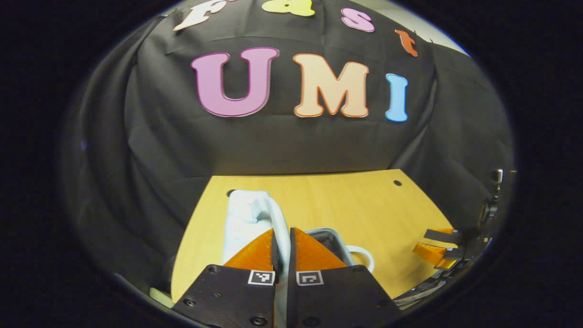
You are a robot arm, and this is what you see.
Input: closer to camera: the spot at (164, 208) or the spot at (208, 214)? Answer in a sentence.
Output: The spot at (208, 214) is nearer.
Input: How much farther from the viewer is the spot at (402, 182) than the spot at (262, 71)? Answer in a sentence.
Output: The gap is 0.237 m.
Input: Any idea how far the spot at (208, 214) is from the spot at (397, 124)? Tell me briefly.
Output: About 1.036 m, straight-line.
